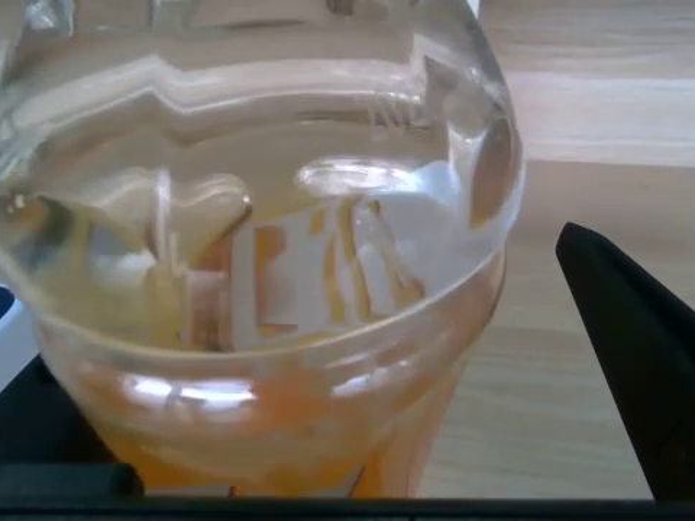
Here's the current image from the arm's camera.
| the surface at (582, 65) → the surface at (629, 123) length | 0.067 metres |
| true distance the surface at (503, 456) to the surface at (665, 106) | 0.327 metres |
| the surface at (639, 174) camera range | 0.404 metres |
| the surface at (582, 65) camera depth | 0.371 metres |
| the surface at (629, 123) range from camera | 0.394 metres |
